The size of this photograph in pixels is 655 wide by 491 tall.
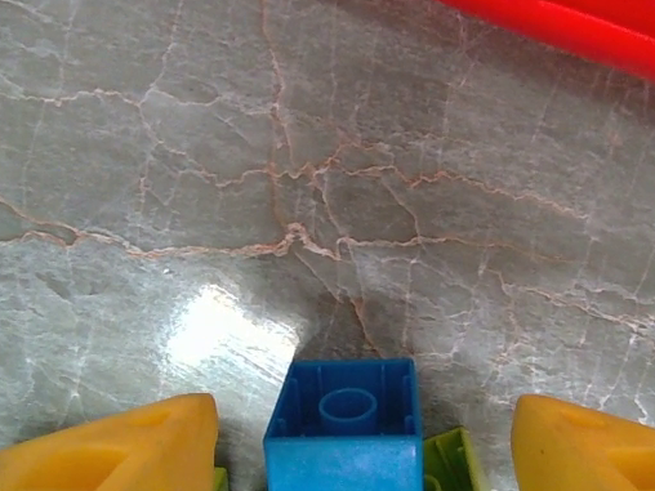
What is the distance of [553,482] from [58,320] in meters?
0.12

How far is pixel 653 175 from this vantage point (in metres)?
0.11

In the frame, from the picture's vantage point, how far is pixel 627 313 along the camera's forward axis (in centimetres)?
11.8

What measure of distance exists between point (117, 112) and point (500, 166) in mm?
89

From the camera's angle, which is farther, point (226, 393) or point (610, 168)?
point (226, 393)

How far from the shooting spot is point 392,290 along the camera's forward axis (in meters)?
0.12

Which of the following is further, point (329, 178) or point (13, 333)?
point (13, 333)

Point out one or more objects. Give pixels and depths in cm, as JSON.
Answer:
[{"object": "upside-down blue lego", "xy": [344, 437], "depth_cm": 10.0}]

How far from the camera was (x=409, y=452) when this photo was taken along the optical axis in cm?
9.8

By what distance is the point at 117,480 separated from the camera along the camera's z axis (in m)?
0.07

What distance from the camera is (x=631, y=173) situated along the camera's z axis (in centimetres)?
10.9

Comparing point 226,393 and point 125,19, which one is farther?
point 226,393

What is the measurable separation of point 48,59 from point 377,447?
0.11 meters

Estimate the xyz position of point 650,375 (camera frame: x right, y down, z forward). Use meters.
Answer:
(0.081, 0.033, 0.122)

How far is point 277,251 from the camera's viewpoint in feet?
0.41

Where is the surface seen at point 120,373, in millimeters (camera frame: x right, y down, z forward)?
(-54, 34, 138)

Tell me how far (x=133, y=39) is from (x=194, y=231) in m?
0.04

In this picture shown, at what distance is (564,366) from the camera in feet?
0.41
